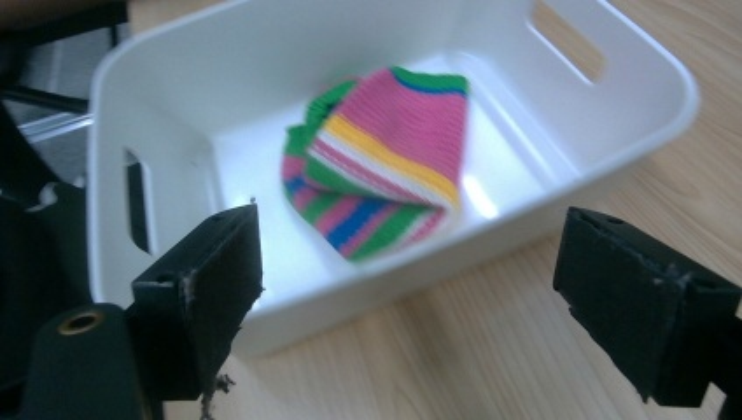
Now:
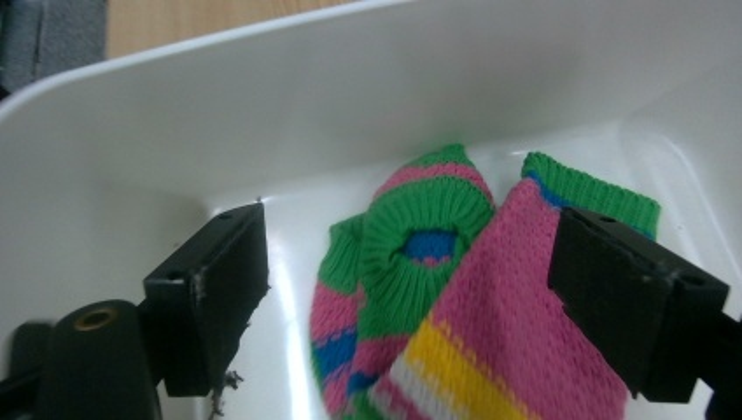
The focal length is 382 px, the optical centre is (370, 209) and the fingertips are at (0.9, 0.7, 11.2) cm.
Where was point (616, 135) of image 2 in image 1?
[443, 58]
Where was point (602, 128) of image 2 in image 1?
[433, 55]
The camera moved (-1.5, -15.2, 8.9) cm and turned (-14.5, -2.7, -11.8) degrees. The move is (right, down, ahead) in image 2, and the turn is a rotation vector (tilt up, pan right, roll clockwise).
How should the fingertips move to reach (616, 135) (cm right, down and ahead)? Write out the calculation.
Same point in image 1: (443, 58)
Lens distortion: small
Without the rotation = (443, 58) rotated by (14.5, 2.7, 11.8) degrees = (519, -47)
Parallax in y = -47 - 135 = -182 px
Pixels from centre = -47 - 209 = -256 px
Depth = (focal length * move down - pixels from centre * move ahead) / parallax = (382 * (-15.2) - (-256) * 8.9) / (-182) = (-5806.4 - (-2278.4)) / (-182) = -3528 / (-182) = 19.4 cm
Right of the camera: about 12.7 cm
Down from the camera: about -3.8 cm
From the fingertips = (right, down, depth) - fingertips = (12.7, -3.8, 19.4) - (0.9, 0.7, 11.2) = (11.8, -4.5, 8.2) cm
Would the fingertips close on that exact spot? no
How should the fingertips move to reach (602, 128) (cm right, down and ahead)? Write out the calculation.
Same point in image 1: (433, 55)
Lens distortion: small
Without the rotation = (433, 55) rotated by (14.5, 2.7, 11.8) degrees = (509, -53)
Parallax in y = -53 - 128 = -181 px
Pixels from centre = -53 - 209 = -262 px
Depth = (focal length * move down - pixels from centre * move ahead) / parallax = (382 * (-15.2) - (-262) * 8.9) / (-181) = (-5806.4 - (-2331.8)) / (-181) = -3474.6 / (-181) = 19.2 cm
Right of the camera = (x - centre x) * depth / focal length = (602 - 370) * 19.2 / 382 = 11.7 cm
Down from the camera = (y - centre y) * depth / focal length = (128 - 209) * 19.2 / 382 = -4.1 cm
From the fingertips = (right, down, depth) - fingertips = (11.7, -4.1, 19.2) - (0.9, 0.7, 11.2) = (10.8, -4.8, 8.0) cm
Would the fingertips close on that exact spot? no
